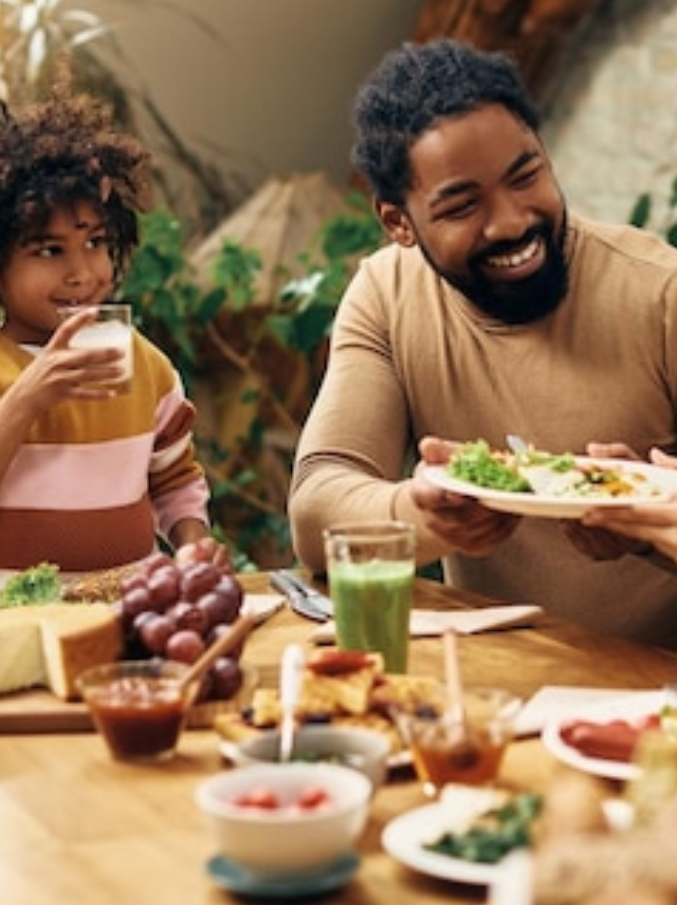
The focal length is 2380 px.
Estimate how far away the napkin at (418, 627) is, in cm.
264.6
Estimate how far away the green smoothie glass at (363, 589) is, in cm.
238.1
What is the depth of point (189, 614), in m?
2.355
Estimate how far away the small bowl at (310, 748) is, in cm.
201.4
